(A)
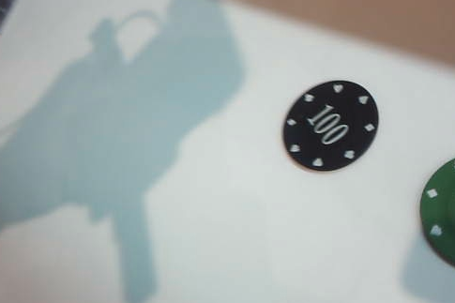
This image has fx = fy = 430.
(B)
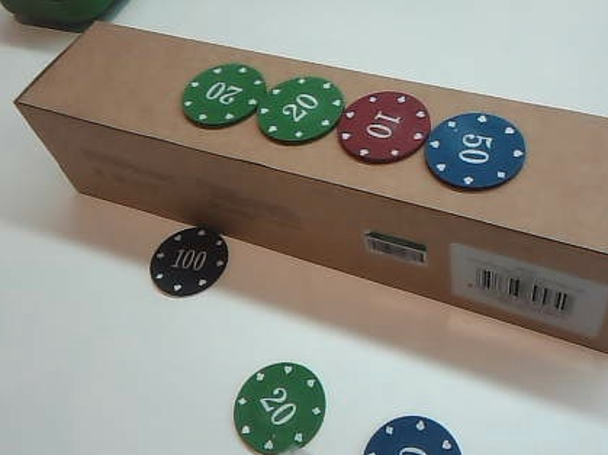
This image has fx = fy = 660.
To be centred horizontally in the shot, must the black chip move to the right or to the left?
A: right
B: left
A
